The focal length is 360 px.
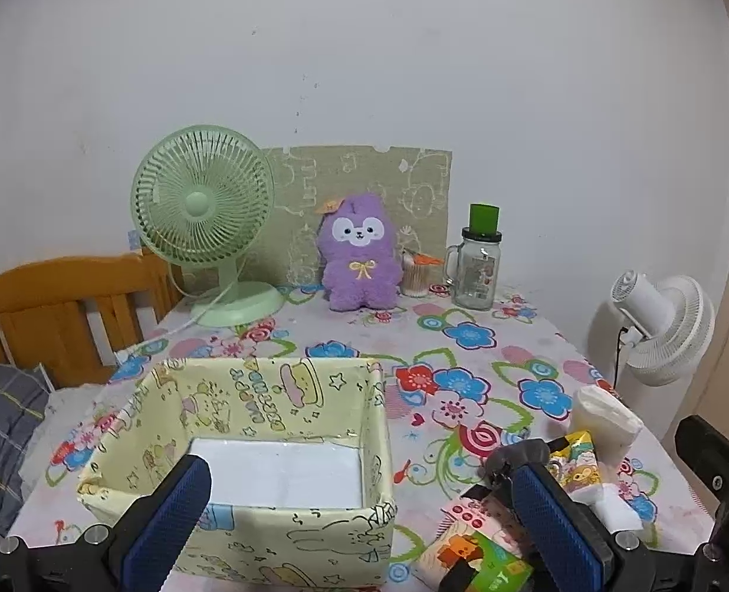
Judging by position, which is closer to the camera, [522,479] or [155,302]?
[522,479]

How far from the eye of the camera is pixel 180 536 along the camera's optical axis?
0.072 metres

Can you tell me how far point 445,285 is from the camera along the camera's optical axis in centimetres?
76.7

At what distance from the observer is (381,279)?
0.625 m

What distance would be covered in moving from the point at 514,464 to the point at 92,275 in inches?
34.27

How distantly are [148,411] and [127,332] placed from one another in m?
0.612

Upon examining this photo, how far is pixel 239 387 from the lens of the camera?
0.293 meters

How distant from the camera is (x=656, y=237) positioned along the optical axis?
762mm

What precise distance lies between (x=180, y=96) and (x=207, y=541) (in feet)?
2.485

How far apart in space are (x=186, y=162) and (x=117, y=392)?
329mm

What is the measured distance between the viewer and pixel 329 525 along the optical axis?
0.152 metres

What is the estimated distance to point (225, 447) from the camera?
0.305 m

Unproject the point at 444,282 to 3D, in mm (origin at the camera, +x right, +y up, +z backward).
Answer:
(171, 31, -770)

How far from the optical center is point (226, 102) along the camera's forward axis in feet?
2.004

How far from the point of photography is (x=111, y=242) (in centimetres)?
67.4

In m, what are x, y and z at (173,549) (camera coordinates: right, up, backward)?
(-0.050, -0.063, -0.067)

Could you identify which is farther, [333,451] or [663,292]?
[663,292]

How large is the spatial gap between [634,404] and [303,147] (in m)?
1.279

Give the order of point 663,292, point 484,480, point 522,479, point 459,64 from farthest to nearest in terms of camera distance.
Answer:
1. point 663,292
2. point 459,64
3. point 484,480
4. point 522,479

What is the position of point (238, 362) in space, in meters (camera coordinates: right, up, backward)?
(-0.106, -0.054, -0.289)

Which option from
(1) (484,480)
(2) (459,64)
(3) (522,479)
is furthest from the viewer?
(2) (459,64)

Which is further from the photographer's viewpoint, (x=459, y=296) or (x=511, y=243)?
(x=511, y=243)

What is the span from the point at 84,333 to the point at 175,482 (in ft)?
2.998
